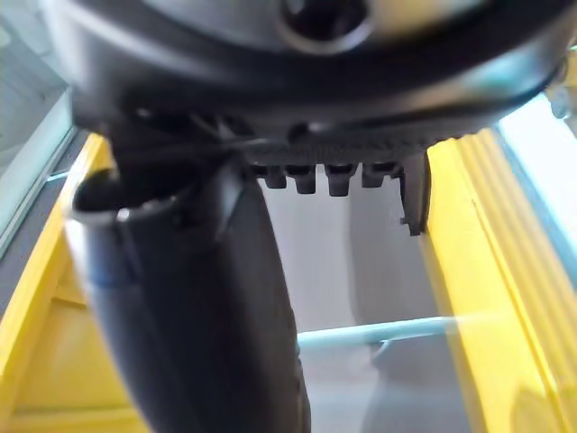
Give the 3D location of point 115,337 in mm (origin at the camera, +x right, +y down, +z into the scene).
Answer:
(-34, 22, 51)

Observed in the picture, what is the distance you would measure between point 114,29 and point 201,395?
0.070 meters

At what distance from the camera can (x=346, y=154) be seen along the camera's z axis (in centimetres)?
6.9

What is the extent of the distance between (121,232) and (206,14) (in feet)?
0.124

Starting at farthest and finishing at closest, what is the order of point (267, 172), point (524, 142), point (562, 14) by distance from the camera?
point (524, 142) → point (267, 172) → point (562, 14)

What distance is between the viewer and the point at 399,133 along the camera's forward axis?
0.060 m

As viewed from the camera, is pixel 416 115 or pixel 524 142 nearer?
pixel 416 115

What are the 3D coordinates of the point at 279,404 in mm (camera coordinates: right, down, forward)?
(-4, 47, 69)

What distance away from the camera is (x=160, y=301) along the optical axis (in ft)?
0.162

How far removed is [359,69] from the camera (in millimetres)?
47

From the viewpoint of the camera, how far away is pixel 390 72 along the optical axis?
0.155ft

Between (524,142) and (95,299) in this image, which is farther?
(524,142)

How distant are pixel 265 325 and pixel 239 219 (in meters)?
0.026

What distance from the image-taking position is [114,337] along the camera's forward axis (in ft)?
0.168

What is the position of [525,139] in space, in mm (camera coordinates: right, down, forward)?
(222, -78, 261)

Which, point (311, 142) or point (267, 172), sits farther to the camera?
point (267, 172)

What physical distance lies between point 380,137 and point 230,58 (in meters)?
0.035

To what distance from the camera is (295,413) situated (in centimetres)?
7.7

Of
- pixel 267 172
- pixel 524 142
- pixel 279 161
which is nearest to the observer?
pixel 279 161

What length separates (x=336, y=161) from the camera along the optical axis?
0.245 ft

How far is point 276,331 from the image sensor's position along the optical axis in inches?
2.77
